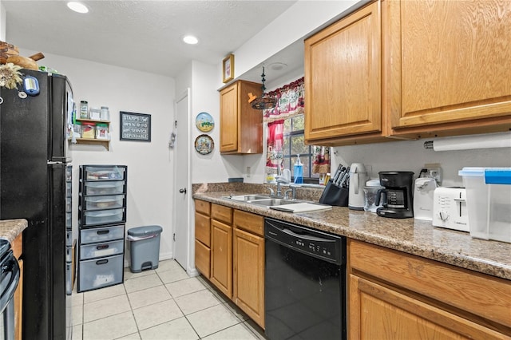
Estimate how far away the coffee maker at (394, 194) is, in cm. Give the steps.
Edge pixels: (394, 171), (394, 218)
True size ≈ 27.4 cm
Apparent size = 218 - 171 = 47 px
Focal length ≈ 250 px
Depth = focal length * true size / apparent size = 250 * 27.4 / 47 = 145.7 cm
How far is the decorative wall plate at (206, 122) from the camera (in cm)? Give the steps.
Edge pixels: (204, 112), (204, 132)
True size ≈ 24.9 cm
Apparent size = 132 - 112 = 20 px
Depth = focal length * true size / apparent size = 250 * 24.9 / 20 = 311.2 cm
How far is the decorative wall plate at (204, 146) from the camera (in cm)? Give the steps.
Edge pixels: (204, 134), (204, 155)
True size ≈ 25.6 cm
Apparent size = 155 - 134 = 21 px
Depth = focal length * true size / apparent size = 250 * 25.6 / 21 = 304.8 cm
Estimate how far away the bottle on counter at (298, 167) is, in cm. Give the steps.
Edge pixels: (298, 154), (298, 184)
True size ≈ 29.6 cm
Apparent size = 184 - 154 = 30 px
Depth = focal length * true size / apparent size = 250 * 29.6 / 30 = 246.7 cm
